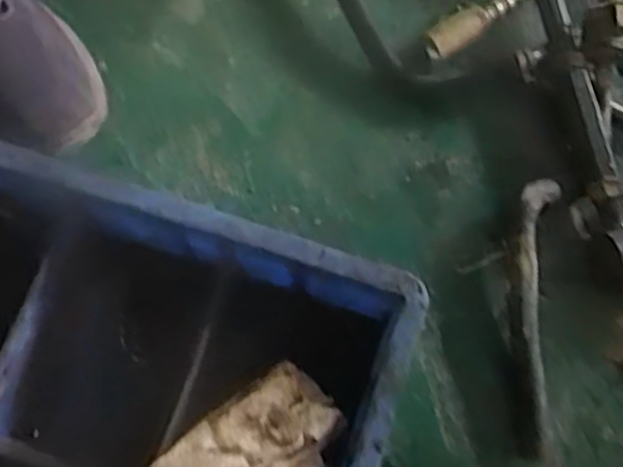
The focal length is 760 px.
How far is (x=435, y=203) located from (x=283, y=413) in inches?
7.56

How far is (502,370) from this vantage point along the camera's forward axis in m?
0.497

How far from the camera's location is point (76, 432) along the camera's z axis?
0.502 m

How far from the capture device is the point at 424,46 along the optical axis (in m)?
0.550

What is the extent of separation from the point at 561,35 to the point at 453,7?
3.29 inches

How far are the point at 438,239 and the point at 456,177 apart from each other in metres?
0.048

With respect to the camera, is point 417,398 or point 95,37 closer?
point 417,398

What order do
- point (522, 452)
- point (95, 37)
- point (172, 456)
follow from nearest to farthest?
point (172, 456), point (522, 452), point (95, 37)

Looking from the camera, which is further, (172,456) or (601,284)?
(601,284)

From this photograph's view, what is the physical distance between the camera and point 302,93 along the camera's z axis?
562mm

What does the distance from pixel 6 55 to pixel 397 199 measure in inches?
11.15

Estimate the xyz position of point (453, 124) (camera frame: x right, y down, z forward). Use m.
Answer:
(0.105, -0.080, 0.555)

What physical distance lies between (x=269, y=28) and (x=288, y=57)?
0.098ft

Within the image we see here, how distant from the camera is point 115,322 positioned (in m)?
0.508

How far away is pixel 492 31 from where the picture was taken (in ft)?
1.848

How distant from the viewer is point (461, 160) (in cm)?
54.7

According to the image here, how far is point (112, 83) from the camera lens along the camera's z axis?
559 millimetres

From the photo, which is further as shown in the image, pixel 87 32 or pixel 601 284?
pixel 87 32

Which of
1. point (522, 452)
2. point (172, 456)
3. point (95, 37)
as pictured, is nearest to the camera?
point (172, 456)

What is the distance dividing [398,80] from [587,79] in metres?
0.131

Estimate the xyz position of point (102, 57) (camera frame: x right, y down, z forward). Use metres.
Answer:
(-0.155, -0.130, 0.565)

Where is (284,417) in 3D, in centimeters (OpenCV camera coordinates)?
(-1.5, 10.2, 42.8)

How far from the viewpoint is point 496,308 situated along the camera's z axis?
51.3 cm
